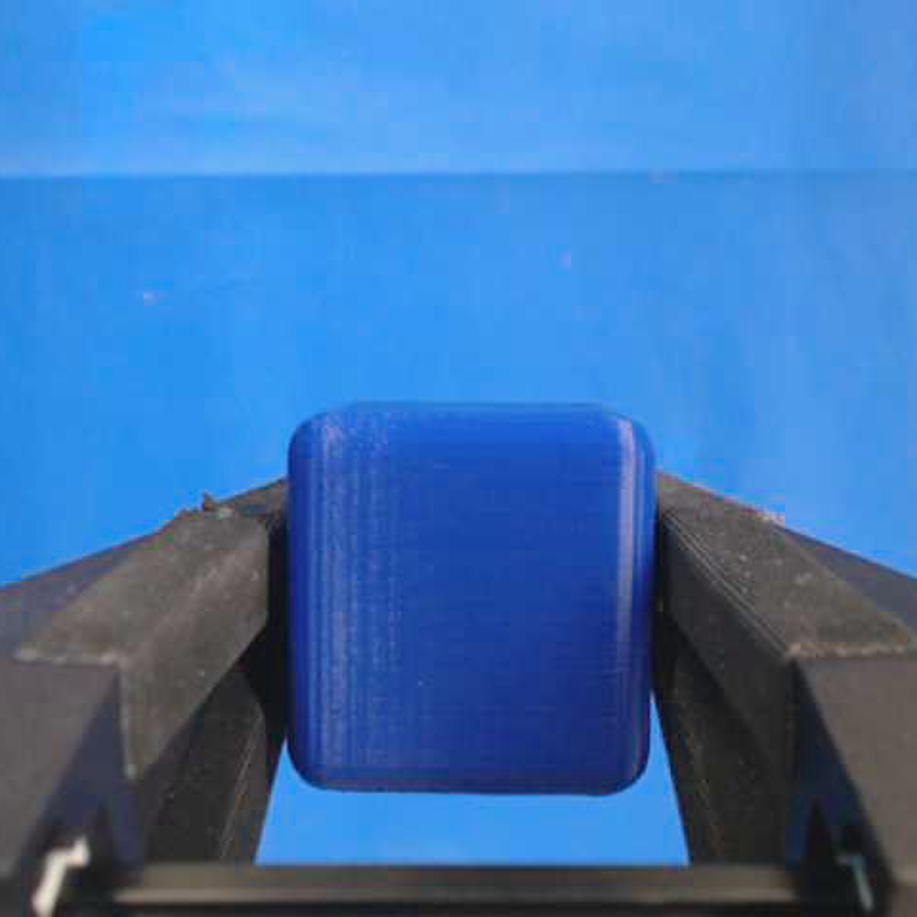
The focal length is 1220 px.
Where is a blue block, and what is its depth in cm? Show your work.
Position in the image: (472, 539)
Edges: (468, 792), (472, 406)
Size in pixels = √((472 − 468)² + (792 − 406)²) = 386 px
Actual size ≈ 4.0 cm
Depth = focal length × actual size ÷ size in pixels = 1220 × 4.0 ÷ 386 = 12.6 cm
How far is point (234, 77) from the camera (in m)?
0.379
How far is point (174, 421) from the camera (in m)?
0.381
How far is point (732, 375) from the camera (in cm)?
37.7
